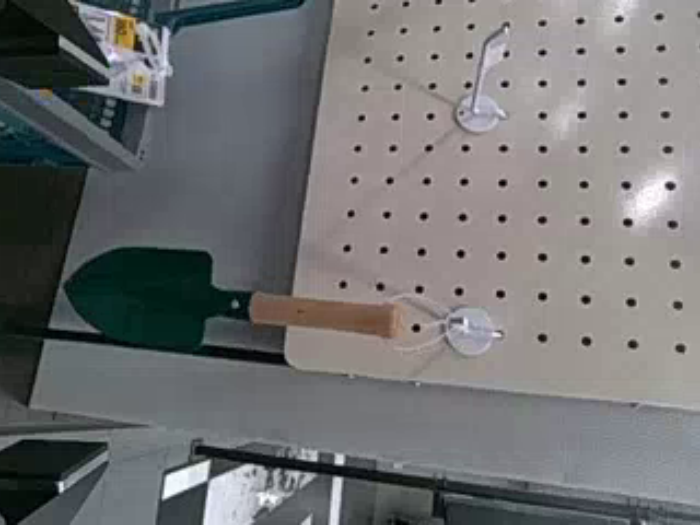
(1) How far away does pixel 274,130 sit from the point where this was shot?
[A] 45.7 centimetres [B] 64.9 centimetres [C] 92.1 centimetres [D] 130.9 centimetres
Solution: A
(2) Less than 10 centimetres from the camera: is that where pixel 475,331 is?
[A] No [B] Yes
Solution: A
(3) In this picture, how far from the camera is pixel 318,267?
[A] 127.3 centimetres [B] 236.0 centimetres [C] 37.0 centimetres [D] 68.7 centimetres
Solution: C
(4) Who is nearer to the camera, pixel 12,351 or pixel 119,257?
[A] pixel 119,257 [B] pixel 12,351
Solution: A
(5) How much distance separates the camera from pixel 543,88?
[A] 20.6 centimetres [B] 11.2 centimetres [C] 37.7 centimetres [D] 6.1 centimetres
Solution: C
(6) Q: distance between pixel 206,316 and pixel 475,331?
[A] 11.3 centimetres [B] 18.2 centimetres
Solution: B
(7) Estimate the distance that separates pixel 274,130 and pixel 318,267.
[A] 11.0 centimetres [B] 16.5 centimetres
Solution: B
